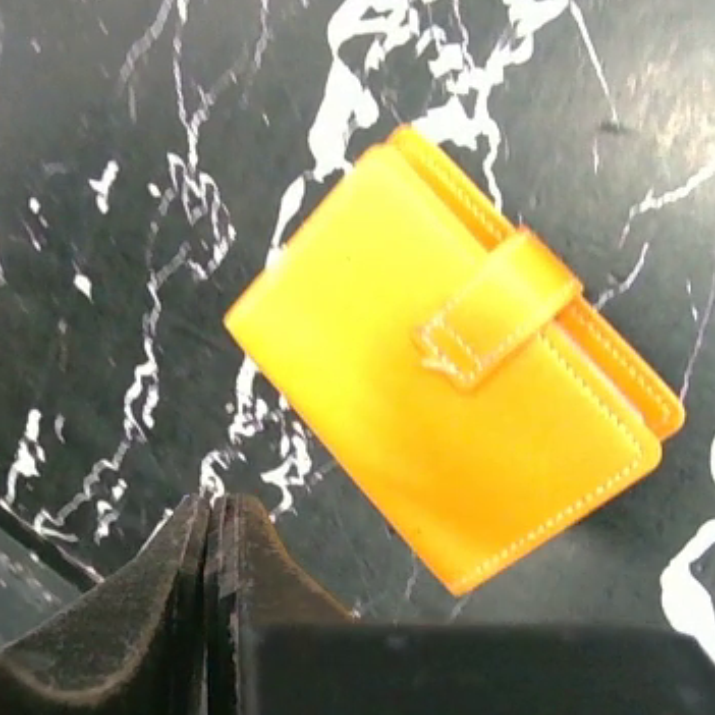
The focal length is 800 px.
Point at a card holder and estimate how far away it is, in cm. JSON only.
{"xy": [424, 331], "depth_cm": 20.4}
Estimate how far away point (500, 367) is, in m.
0.196
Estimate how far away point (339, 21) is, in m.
0.223
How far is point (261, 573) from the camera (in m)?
0.100
